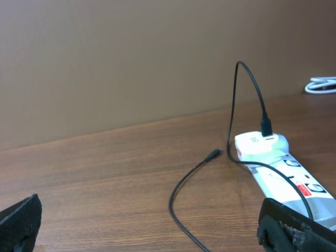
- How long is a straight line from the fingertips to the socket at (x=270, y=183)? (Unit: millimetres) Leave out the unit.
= 270
